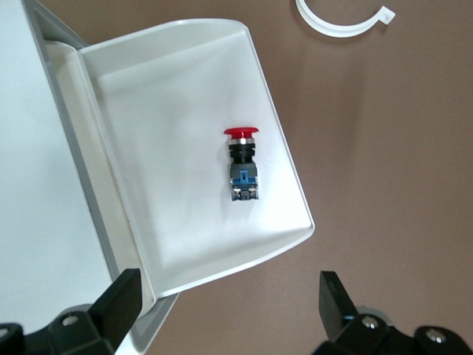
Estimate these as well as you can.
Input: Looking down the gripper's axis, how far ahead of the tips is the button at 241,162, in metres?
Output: Around 0.171 m to go.
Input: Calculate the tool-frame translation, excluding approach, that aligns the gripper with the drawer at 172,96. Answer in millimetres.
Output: You'd move 82 mm left and 121 mm up.
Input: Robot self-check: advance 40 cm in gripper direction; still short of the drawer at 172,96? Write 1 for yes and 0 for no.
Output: 0
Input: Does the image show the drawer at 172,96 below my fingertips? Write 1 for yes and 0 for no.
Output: 0.
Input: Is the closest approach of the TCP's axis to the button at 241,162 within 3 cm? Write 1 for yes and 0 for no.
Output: 0
